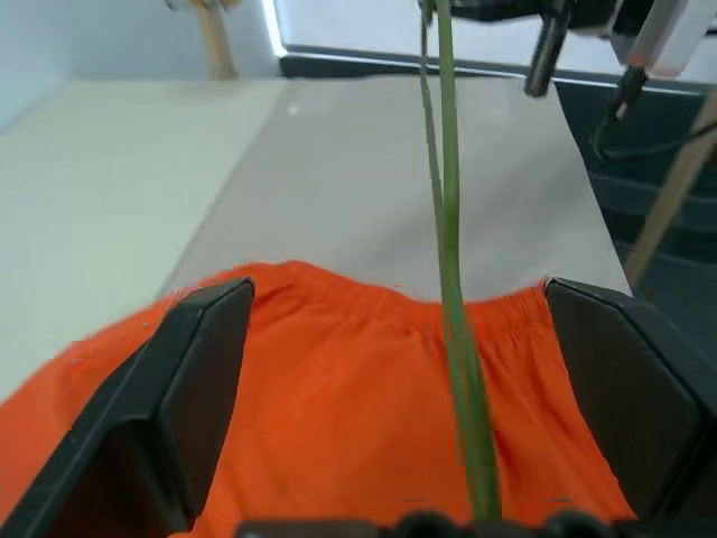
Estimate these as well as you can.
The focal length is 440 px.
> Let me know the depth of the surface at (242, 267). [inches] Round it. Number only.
14
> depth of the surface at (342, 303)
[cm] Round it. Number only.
32
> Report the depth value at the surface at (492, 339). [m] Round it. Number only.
0.29
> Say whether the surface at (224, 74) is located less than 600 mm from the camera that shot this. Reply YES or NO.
NO
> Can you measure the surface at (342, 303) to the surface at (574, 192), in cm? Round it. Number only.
27
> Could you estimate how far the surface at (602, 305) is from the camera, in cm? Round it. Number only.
8
